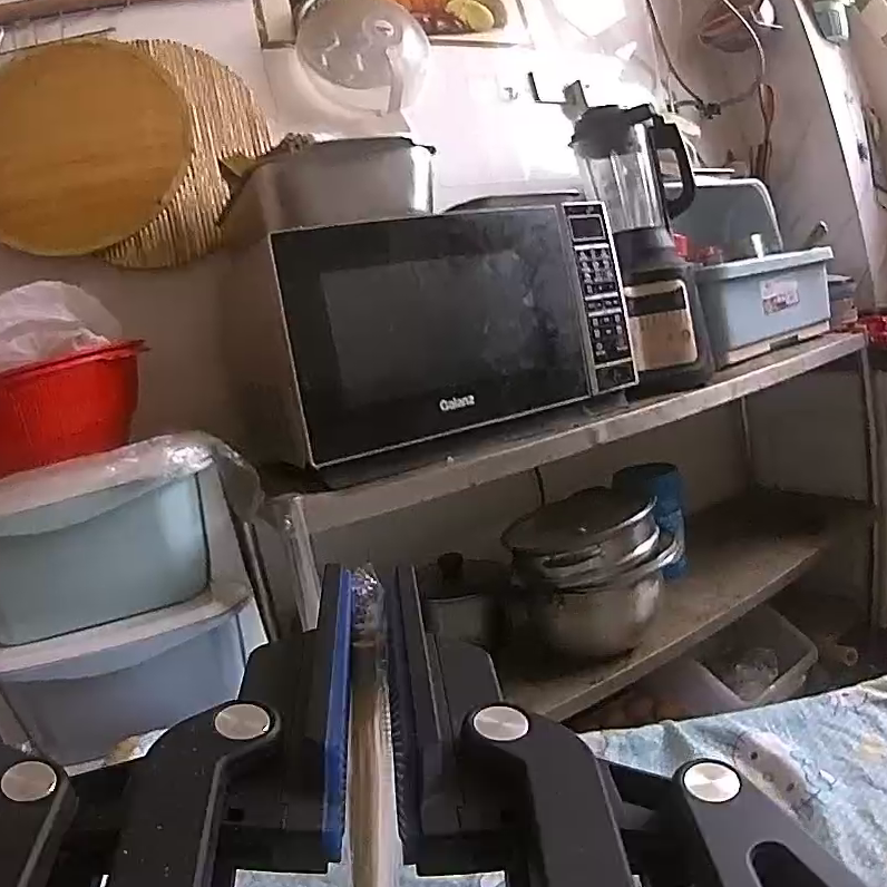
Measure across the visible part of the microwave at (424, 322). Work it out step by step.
Real span ≈ 25.4 cm
Opposite edges: (406, 217), (444, 435)
Apparent span = √((444 - 406)² + (435 - 217)²) = 221 px
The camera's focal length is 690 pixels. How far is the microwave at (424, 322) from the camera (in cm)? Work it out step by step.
Distance = focal length × real span / apparent span = 690 × 25.4 / 221 = 79.3 cm
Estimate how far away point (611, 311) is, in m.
0.876
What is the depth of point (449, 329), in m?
0.782
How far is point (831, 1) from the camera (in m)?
1.181
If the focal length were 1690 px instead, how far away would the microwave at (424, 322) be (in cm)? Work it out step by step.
Distance = focal length × real span / apparent span = 1690 × 25.4 / 221 = 194.2 cm
